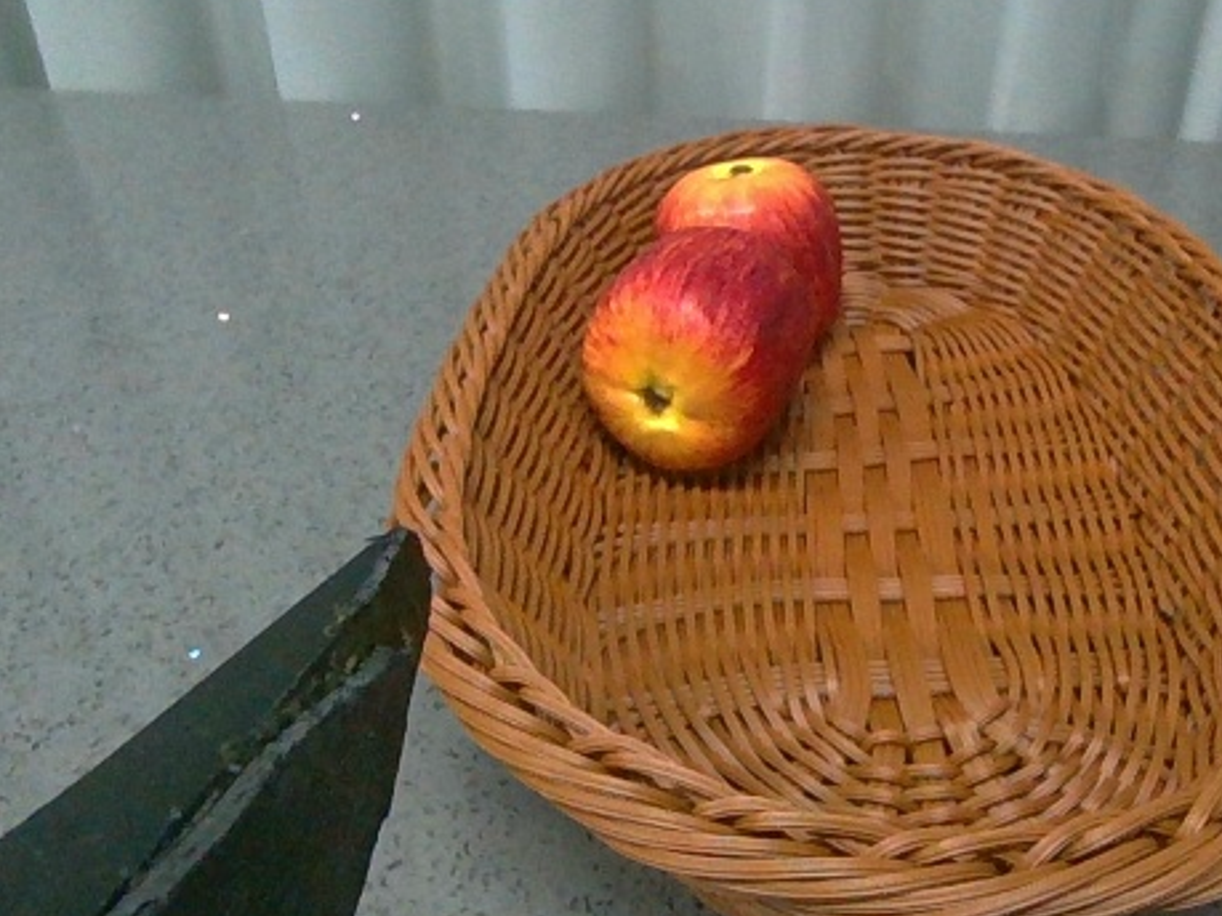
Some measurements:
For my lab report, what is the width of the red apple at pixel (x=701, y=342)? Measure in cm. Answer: 6.2 centimeters
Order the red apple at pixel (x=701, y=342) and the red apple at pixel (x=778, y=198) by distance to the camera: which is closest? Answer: the red apple at pixel (x=701, y=342)
